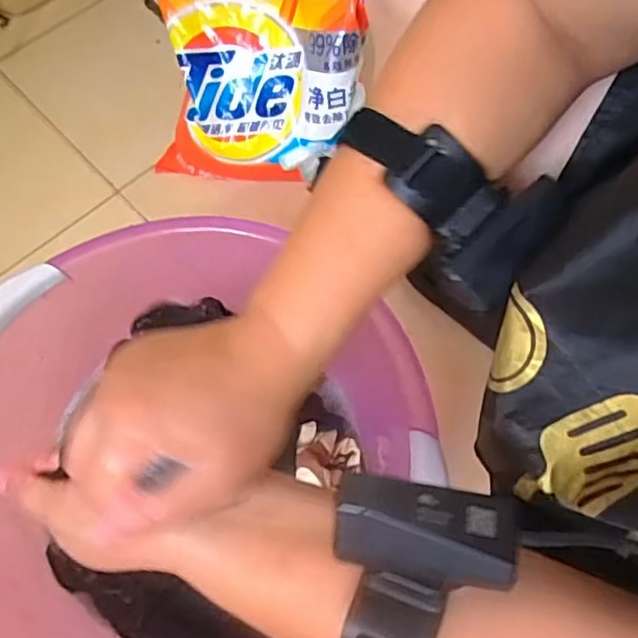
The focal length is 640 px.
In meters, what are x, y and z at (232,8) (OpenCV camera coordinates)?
(-0.096, -0.345, 0.685)

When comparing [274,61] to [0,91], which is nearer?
[274,61]

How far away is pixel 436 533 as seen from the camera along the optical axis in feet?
0.799

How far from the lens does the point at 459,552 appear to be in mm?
242

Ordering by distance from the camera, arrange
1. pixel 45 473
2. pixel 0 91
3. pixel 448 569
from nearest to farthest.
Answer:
pixel 448 569, pixel 45 473, pixel 0 91

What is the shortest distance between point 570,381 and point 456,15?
166mm

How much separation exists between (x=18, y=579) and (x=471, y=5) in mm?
519

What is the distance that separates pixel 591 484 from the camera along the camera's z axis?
0.863ft

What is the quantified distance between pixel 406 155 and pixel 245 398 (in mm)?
127

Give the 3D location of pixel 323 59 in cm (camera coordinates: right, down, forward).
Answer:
(0.5, -27.3, 65.2)

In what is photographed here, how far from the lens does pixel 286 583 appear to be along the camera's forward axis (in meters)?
0.281

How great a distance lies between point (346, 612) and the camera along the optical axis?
26.8 cm

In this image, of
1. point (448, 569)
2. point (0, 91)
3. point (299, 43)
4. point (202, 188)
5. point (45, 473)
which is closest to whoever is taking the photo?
point (448, 569)

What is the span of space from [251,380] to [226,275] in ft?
1.177

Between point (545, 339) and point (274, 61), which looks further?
point (274, 61)

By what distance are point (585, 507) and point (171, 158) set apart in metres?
0.695

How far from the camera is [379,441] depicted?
0.633m

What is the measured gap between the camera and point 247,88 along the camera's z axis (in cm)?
70.8

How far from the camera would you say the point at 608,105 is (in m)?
0.337

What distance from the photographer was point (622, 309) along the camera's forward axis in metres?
0.231

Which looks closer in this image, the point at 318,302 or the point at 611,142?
the point at 318,302

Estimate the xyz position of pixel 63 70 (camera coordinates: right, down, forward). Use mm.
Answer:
(-378, -370, 930)

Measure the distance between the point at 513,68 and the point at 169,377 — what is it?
7.86 inches
